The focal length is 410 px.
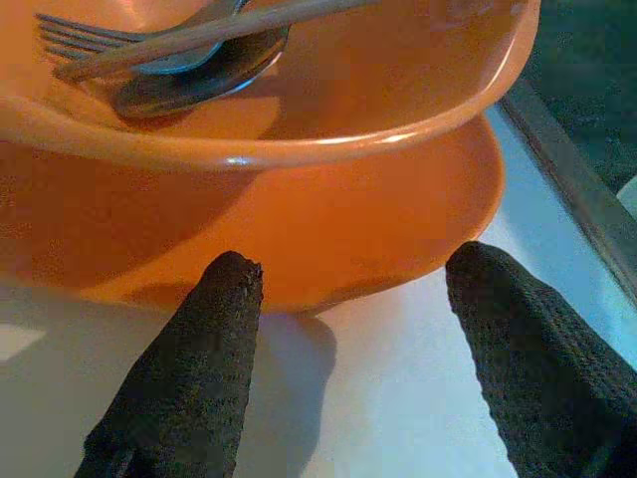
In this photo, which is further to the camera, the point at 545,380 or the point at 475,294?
the point at 475,294

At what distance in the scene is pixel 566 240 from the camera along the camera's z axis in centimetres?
18.1

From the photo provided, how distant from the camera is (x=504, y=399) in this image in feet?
0.246

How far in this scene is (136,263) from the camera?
0.364 feet

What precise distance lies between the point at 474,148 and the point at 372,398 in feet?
0.302

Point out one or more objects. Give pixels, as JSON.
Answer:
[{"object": "cutlery handles", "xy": [198, 35]}]

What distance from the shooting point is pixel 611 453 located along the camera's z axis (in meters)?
0.055

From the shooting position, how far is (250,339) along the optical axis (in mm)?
86

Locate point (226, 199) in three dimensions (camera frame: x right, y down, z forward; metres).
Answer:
(-0.033, -0.015, 0.142)

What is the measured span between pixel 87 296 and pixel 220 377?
50 millimetres

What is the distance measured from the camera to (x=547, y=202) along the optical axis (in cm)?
19.4

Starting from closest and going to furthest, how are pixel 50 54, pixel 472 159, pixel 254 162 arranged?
pixel 254 162 < pixel 50 54 < pixel 472 159

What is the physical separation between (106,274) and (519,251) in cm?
15.6

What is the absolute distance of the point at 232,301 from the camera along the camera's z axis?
7.7 centimetres

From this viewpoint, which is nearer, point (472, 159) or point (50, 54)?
point (50, 54)

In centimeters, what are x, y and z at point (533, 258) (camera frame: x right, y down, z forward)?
(9.1, 0.7, 17.2)

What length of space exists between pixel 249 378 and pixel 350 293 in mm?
37

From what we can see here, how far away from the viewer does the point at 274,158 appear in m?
0.063
